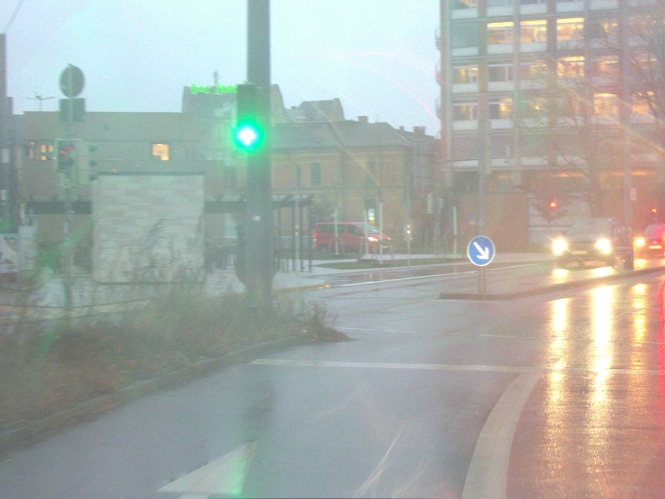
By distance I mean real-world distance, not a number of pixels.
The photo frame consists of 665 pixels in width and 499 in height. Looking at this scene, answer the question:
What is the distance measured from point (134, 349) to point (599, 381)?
52.3 ft

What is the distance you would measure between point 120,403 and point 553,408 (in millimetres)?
17670

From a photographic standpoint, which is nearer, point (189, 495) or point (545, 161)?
point (189, 495)

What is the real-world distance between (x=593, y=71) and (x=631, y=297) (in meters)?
4.43

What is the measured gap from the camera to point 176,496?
796cm

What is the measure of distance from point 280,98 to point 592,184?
1113 cm

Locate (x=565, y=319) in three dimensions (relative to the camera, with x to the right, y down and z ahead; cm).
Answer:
(457, 137, 2808)

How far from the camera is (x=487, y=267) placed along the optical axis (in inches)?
1116

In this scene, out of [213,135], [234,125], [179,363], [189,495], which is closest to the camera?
[189,495]

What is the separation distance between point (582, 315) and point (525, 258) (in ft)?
5.12

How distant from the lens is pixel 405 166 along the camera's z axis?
93.1ft

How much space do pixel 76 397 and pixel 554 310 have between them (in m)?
18.5

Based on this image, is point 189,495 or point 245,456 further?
point 245,456

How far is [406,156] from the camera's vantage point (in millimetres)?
28346

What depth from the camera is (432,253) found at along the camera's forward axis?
2839 centimetres

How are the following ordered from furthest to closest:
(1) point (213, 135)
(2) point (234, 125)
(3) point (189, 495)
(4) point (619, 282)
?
1. (1) point (213, 135)
2. (4) point (619, 282)
3. (2) point (234, 125)
4. (3) point (189, 495)

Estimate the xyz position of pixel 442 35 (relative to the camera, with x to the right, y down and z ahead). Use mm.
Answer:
(2179, -4177, 28083)

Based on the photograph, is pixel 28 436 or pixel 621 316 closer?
pixel 28 436

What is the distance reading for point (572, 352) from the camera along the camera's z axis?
28.0 metres

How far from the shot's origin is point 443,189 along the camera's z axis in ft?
93.0

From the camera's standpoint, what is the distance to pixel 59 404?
34.2 feet

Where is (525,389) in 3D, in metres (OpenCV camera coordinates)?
(3.78, 2.73, 28.05)

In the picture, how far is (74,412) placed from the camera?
416 inches
